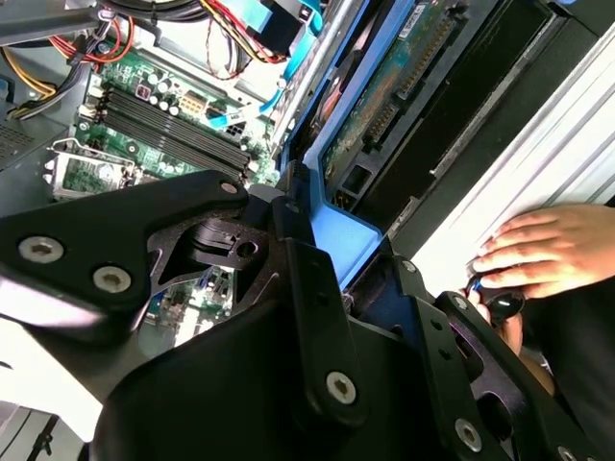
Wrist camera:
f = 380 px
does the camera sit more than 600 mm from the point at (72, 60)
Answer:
No.
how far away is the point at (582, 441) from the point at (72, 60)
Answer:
34.5 cm.
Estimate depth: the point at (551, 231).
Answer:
39.5 cm.
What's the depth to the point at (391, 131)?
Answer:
12.7 cm.
